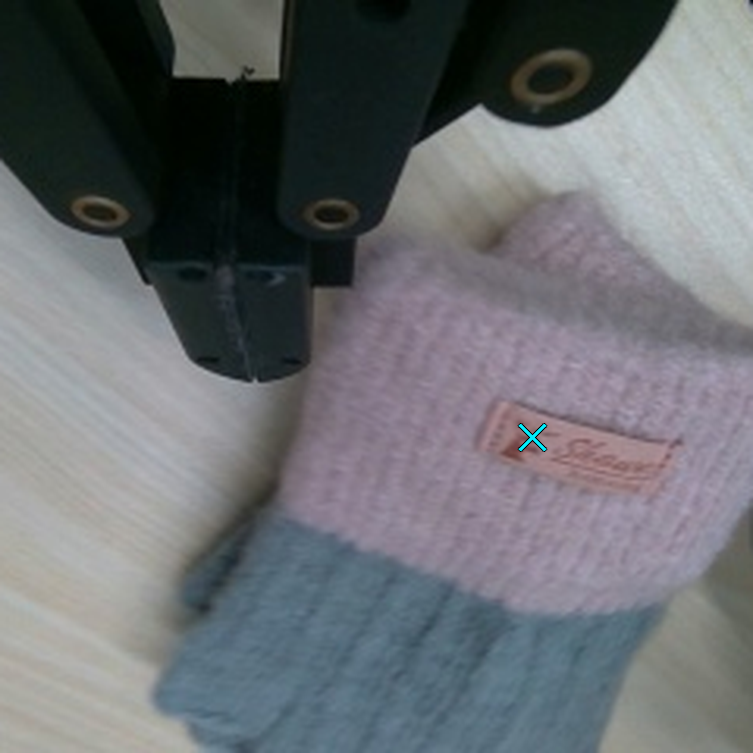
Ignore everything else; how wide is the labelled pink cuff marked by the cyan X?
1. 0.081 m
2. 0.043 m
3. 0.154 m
1.
